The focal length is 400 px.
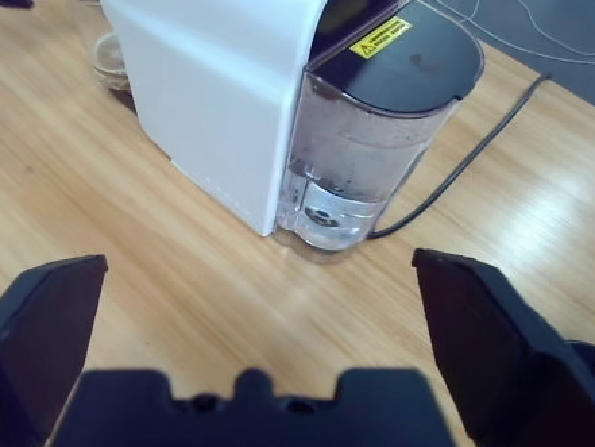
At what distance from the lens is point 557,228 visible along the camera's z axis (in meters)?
0.414

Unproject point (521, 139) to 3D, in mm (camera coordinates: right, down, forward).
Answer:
(242, -89, 477)

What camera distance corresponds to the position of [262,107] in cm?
25.3

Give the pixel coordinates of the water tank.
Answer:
(375, 138)

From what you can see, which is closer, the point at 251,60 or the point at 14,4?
the point at 251,60

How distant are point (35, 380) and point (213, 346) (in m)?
0.230

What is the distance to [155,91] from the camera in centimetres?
33.2

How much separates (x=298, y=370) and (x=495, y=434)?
22.8 centimetres

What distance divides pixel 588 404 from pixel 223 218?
32.1cm

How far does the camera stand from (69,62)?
0.446 metres

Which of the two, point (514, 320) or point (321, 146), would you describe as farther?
point (321, 146)

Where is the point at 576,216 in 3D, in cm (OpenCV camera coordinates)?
(27.4, -0.5, 42.6)

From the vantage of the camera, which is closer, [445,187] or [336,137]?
[336,137]

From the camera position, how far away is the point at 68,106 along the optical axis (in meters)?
0.410

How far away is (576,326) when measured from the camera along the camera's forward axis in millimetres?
356

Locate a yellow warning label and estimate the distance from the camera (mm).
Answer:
[379, 38], 246 mm

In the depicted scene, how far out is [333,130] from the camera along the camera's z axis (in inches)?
9.26

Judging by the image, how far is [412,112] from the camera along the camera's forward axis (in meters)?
0.217

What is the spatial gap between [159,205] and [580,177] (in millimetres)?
432
